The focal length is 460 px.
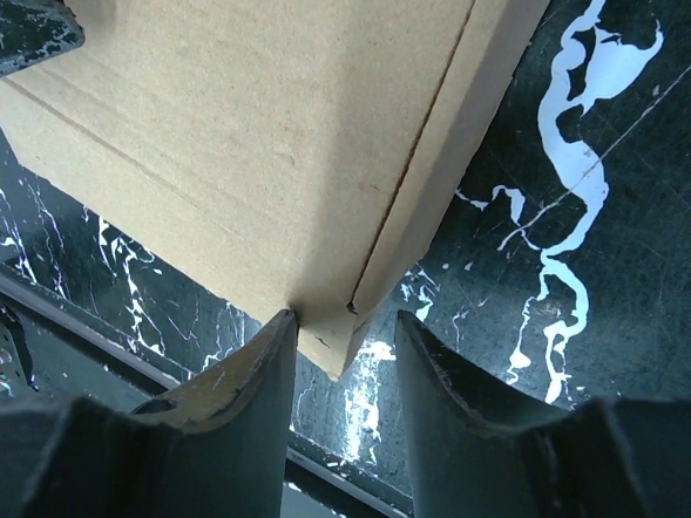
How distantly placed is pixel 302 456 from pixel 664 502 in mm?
266

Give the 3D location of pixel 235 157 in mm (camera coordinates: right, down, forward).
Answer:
(-31, -28, 128)

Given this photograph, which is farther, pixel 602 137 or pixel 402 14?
pixel 602 137

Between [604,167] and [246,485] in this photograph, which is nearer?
[246,485]

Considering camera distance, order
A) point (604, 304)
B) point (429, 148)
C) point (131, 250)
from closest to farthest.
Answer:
point (429, 148) → point (604, 304) → point (131, 250)

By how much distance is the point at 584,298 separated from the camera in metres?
0.144

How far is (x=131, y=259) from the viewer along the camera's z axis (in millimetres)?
261

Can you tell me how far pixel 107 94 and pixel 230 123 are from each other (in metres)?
0.053

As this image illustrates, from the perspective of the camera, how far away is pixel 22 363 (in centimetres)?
38.9

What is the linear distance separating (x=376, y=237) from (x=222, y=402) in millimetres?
54

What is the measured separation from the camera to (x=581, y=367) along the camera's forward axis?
15.3 centimetres

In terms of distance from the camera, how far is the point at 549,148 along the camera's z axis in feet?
0.436

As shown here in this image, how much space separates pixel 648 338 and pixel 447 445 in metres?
0.102

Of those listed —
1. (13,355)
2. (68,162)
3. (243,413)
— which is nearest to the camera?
(243,413)

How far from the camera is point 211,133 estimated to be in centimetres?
12.9

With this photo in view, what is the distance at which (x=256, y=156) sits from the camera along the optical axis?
12.4 cm

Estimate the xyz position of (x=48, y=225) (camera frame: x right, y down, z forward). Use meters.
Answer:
(-0.190, -0.021, 0.294)

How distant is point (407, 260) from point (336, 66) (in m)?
0.056

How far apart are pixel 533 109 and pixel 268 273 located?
92mm

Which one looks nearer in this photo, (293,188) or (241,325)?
(293,188)

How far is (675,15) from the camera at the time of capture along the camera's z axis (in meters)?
0.108

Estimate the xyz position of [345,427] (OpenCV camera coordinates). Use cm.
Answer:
(0.0, 8.3, 22.6)

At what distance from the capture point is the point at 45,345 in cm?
36.6
